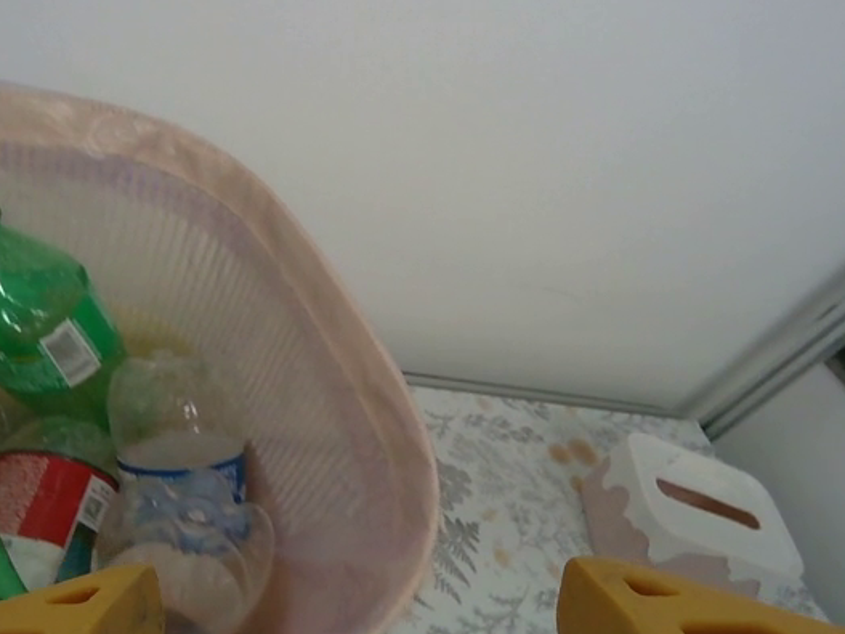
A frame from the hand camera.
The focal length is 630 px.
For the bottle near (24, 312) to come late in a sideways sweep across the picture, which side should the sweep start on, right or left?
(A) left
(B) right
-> (B) right
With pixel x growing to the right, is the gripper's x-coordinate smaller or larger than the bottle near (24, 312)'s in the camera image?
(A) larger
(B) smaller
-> (A) larger
